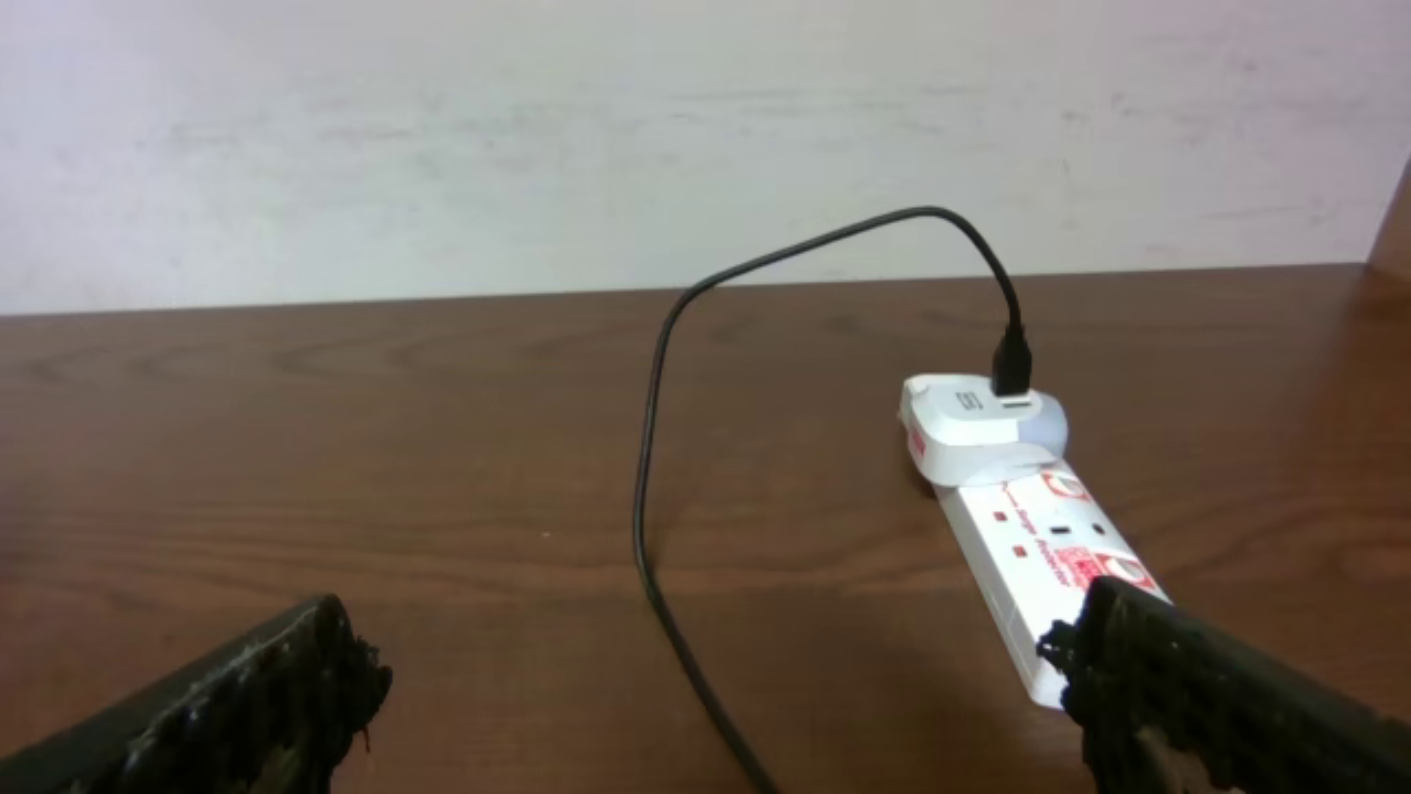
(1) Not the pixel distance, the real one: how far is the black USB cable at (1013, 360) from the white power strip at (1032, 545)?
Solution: 87 mm
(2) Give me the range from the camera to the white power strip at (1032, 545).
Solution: 304 mm
